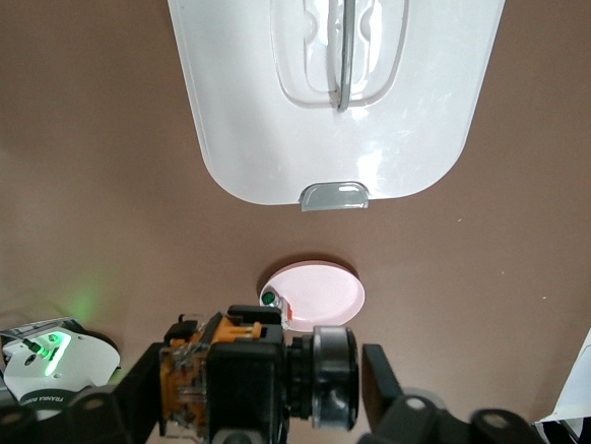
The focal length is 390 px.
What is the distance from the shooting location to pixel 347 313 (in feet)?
2.371

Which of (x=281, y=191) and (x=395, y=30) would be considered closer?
(x=395, y=30)

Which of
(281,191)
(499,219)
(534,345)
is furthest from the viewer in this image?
(534,345)

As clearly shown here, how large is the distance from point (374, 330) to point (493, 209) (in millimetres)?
336

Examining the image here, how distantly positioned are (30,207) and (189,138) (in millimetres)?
269

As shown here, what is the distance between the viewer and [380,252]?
650mm

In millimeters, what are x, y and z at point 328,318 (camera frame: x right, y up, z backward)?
(61, -180, -734)

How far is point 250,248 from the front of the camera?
63.1 centimetres

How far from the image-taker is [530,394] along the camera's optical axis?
1.001 m

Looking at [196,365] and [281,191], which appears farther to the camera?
[281,191]

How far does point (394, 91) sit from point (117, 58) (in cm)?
31.4

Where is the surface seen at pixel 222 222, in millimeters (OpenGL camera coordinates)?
(-110, 0, -594)

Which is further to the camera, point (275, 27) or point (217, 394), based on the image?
point (275, 27)

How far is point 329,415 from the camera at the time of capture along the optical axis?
0.424ft

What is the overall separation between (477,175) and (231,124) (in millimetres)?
389

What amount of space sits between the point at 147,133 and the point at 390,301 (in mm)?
506

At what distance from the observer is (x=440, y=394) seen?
980mm

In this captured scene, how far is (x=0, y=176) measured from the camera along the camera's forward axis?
526 mm

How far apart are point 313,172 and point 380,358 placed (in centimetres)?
23.7

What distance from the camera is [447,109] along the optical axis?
32.8 cm

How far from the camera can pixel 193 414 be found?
0.129 meters

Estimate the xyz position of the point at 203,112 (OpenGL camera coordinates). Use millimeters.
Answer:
(-75, 89, -319)

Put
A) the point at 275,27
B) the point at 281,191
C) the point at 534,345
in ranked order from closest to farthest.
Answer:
the point at 275,27 < the point at 281,191 < the point at 534,345
